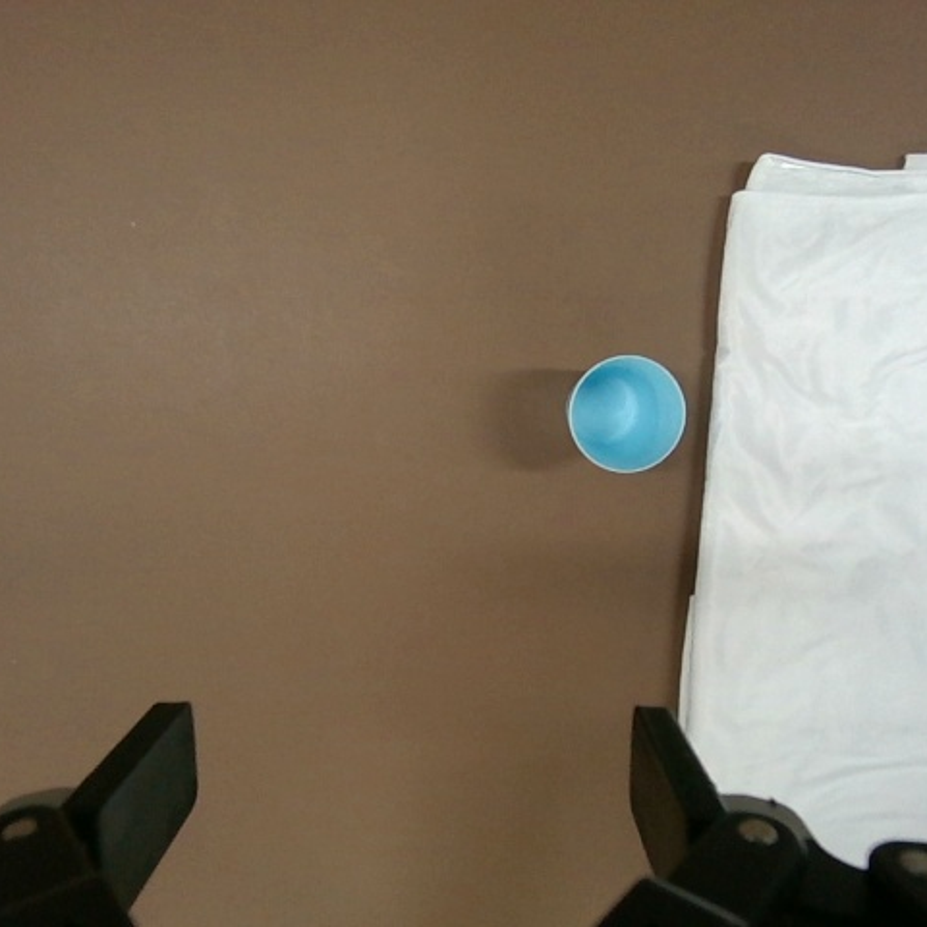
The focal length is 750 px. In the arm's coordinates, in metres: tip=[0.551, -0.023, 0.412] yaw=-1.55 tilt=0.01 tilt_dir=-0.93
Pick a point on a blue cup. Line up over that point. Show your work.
Blue cup: pixel (628, 404)
Going straight down, the gripper lands at: (443, 508)
Offset right in the picture ≈ 0.140 m
Offset up in the picture ≈ 0.077 m
Picture right, in the arm's axes = (cos(yaw), sin(yaw)) = (cos(-1.55), sin(-1.55)) = (0.021, -1.000)
Picture up, in the arm's axes = (-sin(yaw), cos(yaw)) = (1.000, 0.021)
Move = offset right × picture right + offset up × picture up = 0.140 × (0.021, -1.000) + 0.077 × (1.000, 0.021) = (0.080, -0.138) m
New position = tip + move = (0.551, -0.023) + (0.080, -0.138) = (0.631, -0.161) m
Length of the move = √(0.080² + (-0.138)²) = 0.160 m
Already lined up (within 0.02 m)? 0.160 ≥ 0.02, so no
